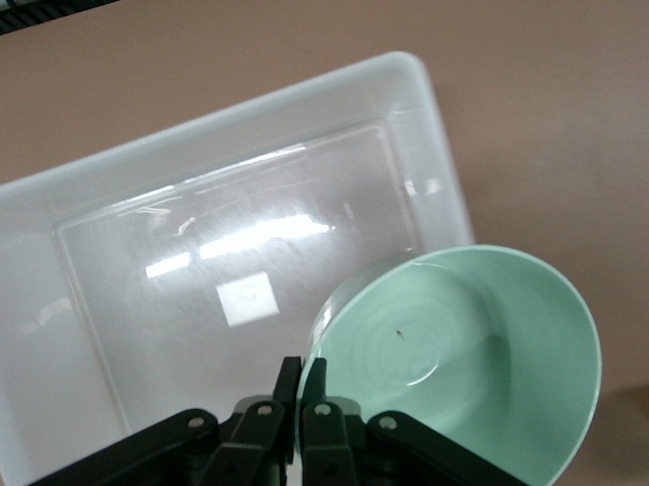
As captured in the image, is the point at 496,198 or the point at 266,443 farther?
the point at 496,198

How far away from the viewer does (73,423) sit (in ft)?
1.015

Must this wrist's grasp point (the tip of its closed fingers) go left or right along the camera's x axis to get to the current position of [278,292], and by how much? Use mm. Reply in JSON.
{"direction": "left", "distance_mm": 31}

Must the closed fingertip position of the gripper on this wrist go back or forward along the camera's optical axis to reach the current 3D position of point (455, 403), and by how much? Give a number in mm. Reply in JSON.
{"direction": "forward", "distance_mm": 31}

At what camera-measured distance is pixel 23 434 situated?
26.8 cm

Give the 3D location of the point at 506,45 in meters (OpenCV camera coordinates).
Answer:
(0.141, -0.160, 0.307)

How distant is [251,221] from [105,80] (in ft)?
0.557

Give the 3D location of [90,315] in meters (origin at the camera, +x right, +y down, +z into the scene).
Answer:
(-0.206, 0.059, 0.338)

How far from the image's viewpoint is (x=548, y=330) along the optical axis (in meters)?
0.166

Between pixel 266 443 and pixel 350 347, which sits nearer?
pixel 266 443

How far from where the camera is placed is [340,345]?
19.8 cm

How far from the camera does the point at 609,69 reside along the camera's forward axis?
0.998 feet

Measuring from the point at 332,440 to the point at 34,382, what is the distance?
0.959ft

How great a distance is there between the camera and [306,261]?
12.86 inches

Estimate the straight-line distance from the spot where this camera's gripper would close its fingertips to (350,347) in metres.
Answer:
0.041

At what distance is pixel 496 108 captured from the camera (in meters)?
0.311

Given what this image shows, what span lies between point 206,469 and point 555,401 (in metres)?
0.143

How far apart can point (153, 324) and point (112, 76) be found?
8.33 inches

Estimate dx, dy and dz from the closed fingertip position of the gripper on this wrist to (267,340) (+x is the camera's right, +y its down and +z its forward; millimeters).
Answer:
(-41, 17, 169)

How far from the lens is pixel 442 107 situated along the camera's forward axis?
313mm

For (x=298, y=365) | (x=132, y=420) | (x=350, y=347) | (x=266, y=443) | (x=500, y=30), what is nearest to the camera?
(x=266, y=443)

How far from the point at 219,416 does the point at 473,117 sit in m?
0.329

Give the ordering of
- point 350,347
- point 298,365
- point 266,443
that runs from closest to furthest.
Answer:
point 266,443, point 298,365, point 350,347

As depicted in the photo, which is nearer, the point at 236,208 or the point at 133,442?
the point at 133,442

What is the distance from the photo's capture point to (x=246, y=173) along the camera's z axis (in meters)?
0.323

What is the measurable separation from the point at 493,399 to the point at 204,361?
24.1cm

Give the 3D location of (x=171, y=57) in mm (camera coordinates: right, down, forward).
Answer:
(-128, -157, 321)
